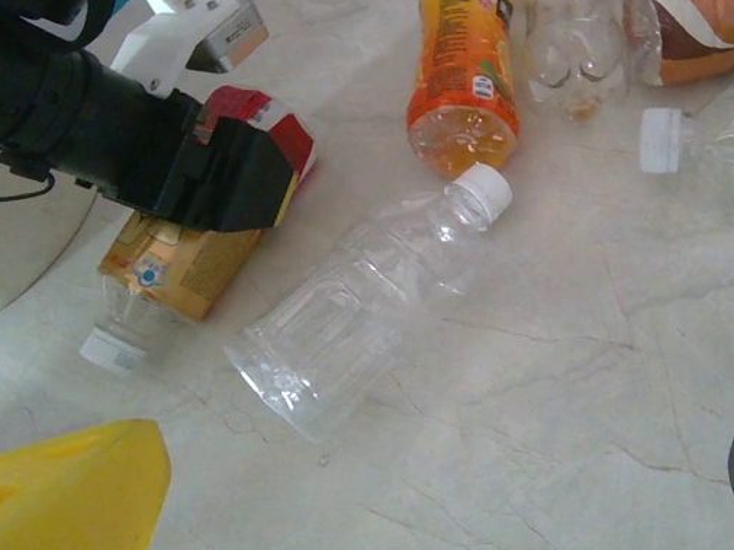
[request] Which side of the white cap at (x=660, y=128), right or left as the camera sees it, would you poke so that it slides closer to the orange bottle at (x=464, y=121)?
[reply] right
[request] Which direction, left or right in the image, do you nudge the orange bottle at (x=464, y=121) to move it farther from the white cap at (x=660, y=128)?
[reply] left
